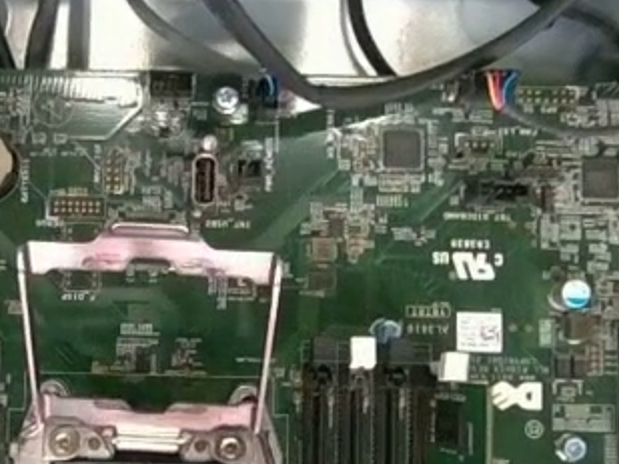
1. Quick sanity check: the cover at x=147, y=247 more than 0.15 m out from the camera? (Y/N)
Y
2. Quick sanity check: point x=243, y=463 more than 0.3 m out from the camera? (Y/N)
N
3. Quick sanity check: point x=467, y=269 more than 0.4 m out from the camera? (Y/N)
N
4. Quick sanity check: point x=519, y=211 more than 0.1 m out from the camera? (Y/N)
Y
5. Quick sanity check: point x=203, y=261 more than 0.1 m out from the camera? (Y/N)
Y
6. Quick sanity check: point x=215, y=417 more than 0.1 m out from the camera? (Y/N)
Y
